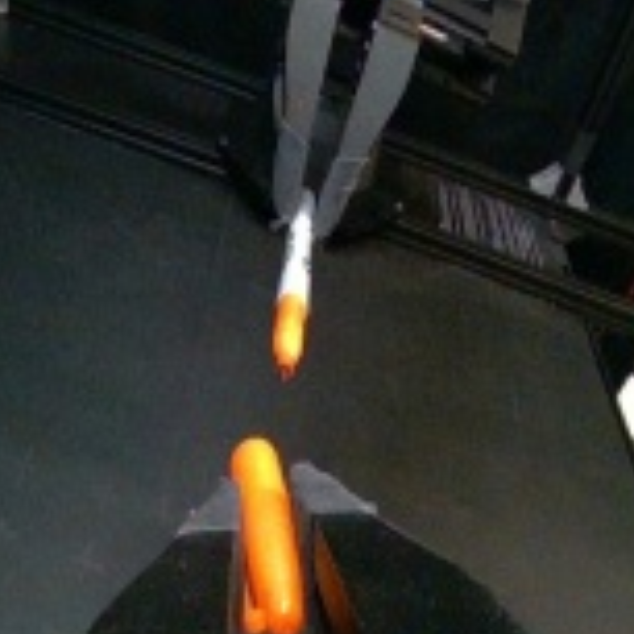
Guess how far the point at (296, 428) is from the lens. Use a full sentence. Seen from the camera, the point at (296, 428) lies at a depth of 48.8 cm.
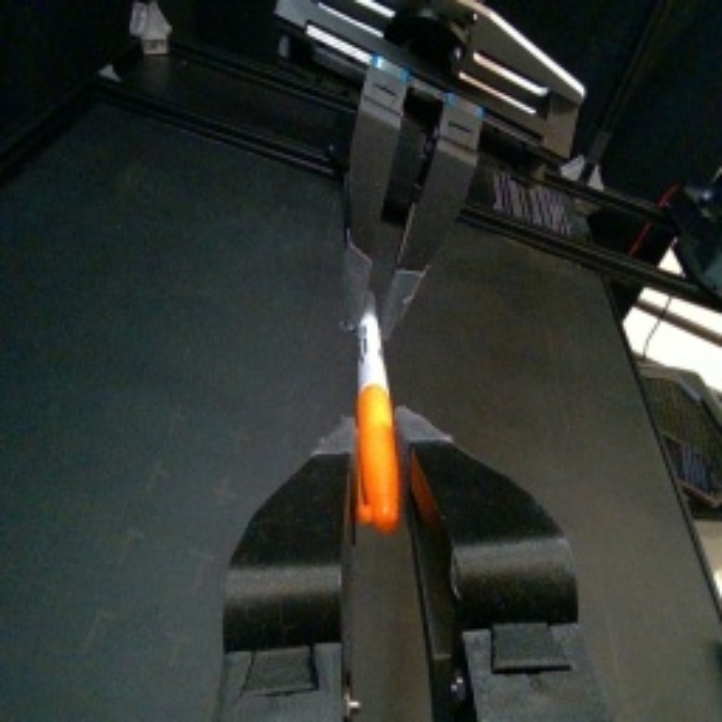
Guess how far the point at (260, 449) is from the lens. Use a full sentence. Seen from the camera, the point at (260, 449) lies at a depth of 36.1 cm.
